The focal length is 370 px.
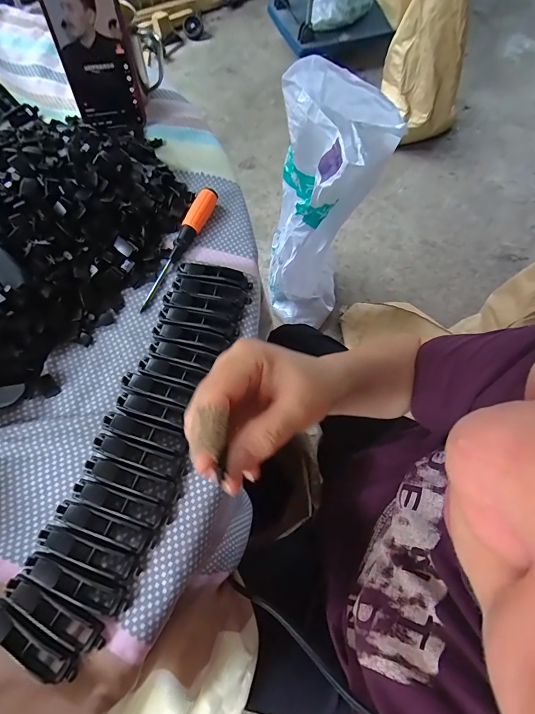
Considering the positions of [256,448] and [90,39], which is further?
[90,39]

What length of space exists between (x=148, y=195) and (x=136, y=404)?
9.19 inches

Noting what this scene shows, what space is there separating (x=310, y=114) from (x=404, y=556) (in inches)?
31.42

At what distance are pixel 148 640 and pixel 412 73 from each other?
6.574 feet

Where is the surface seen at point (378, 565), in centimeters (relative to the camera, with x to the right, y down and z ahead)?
(9.1, 17.1, 30.2)

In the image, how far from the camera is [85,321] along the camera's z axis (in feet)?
1.14

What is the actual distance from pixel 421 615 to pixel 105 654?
0.695ft

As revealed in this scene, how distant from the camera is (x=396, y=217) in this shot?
1452mm

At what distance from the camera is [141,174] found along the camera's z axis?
1.342 feet

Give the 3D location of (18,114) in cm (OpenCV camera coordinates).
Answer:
(-31.7, -30.8, 46.9)

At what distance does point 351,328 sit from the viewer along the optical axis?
123.3 centimetres

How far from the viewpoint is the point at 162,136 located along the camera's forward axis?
47.7cm

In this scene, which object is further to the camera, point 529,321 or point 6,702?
point 529,321

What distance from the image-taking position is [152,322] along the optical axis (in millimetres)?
358

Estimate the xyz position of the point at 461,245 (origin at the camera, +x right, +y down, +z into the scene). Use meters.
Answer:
(0.806, -0.462, 1.528)

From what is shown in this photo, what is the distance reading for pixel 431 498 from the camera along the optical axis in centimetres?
28.3

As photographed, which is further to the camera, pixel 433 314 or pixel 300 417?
pixel 433 314

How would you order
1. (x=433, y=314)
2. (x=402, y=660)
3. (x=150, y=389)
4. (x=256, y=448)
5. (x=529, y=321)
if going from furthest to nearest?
(x=433, y=314), (x=529, y=321), (x=150, y=389), (x=402, y=660), (x=256, y=448)

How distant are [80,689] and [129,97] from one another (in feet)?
1.91

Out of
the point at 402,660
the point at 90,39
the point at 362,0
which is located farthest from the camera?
the point at 362,0

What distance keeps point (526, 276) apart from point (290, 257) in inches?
25.97

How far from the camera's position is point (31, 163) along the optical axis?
356 millimetres

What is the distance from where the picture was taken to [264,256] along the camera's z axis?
1.50 m
